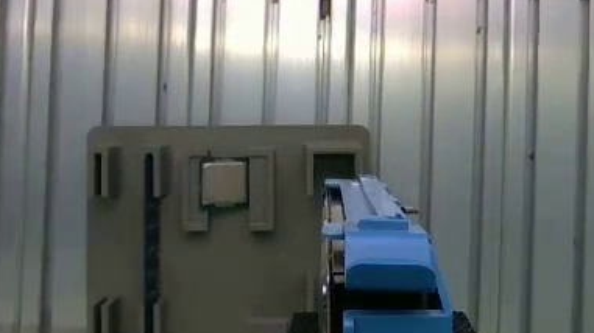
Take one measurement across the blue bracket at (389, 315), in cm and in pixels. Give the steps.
Actual span ~ 2.1 cm
Edge pixels: (344, 320), (451, 310)
Apparent span = sqrt((451 - 344)**2 + (320 - 310)**2) = 107 px
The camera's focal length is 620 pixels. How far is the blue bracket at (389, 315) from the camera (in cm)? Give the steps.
Depth = focal length * actual span / apparent span = 620 * 2.1 / 107 = 12.2 cm
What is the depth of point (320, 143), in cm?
44.1
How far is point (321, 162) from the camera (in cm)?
44.4
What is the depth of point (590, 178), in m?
0.473
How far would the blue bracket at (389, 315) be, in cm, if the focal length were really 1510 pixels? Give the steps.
Depth = focal length * actual span / apparent span = 1510 * 2.1 / 107 = 29.6 cm
